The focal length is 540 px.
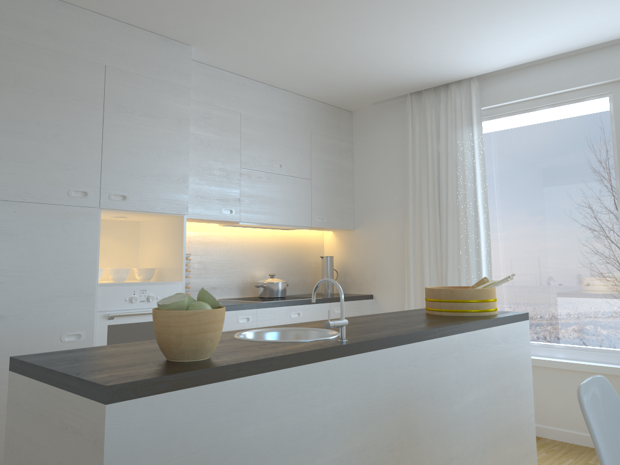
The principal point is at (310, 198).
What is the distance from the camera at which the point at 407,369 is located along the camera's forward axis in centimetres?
202

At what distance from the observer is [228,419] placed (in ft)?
4.60

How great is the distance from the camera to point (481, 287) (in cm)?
293

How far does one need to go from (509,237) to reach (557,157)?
69cm

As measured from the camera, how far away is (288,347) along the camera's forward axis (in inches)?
67.7

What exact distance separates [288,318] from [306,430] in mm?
2485

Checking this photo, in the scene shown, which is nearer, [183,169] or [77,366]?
[77,366]

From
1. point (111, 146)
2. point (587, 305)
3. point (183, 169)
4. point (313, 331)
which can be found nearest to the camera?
point (313, 331)

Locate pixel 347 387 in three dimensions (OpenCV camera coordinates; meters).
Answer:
(0.12, 0.62, 1.76)

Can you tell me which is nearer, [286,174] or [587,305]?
[587,305]

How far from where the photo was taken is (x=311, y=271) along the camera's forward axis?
5.17 meters

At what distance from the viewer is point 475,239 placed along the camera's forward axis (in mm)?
4214

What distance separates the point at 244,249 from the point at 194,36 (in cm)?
186

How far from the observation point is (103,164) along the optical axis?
10.2ft

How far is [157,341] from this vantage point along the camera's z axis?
1.49 meters

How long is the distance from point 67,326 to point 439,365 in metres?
1.95

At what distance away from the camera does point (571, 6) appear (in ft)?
10.3

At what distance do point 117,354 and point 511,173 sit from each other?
343cm

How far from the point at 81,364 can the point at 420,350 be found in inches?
49.1

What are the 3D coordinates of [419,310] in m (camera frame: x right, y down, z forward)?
(0.64, 0.65, 3.12)

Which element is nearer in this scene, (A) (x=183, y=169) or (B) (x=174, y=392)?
(B) (x=174, y=392)

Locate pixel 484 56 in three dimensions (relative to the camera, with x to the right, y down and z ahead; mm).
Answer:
(1258, -1028, 3860)

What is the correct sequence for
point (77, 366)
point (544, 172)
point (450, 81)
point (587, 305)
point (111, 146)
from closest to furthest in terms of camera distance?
point (77, 366) → point (111, 146) → point (587, 305) → point (544, 172) → point (450, 81)
